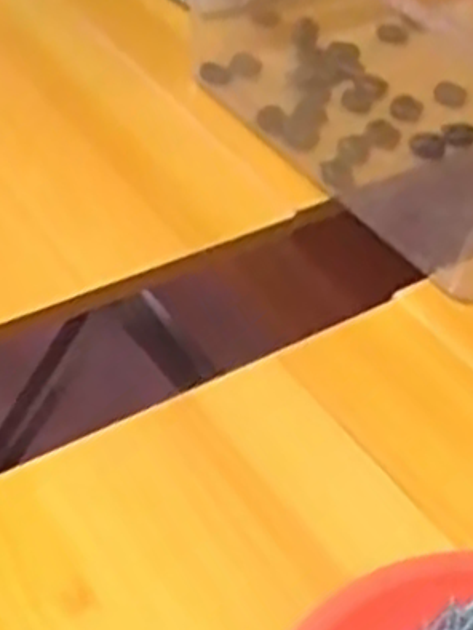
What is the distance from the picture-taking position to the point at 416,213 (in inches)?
23.03

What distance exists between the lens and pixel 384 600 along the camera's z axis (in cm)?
38.6

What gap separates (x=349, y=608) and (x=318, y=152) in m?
0.307

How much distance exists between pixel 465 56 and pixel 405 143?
0.390 ft

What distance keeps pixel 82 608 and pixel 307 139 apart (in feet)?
1.090

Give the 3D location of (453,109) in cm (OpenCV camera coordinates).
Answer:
(13.6, -13.0, 66.4)

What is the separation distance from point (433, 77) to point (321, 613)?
0.422 meters

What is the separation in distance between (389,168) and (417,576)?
0.287 meters

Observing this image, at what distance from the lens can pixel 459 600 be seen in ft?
1.291

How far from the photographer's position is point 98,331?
814 millimetres

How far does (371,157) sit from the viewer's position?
2.041 ft

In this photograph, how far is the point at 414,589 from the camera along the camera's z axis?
391 mm

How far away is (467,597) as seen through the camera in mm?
395

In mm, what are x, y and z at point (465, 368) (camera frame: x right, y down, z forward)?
(107, 24, 505)

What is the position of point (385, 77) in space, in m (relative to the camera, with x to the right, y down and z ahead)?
(0.098, -0.156, 0.686)

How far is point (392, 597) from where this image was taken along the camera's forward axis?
0.387 m

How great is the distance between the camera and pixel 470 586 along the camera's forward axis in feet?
1.306

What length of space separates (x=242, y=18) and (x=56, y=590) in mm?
443
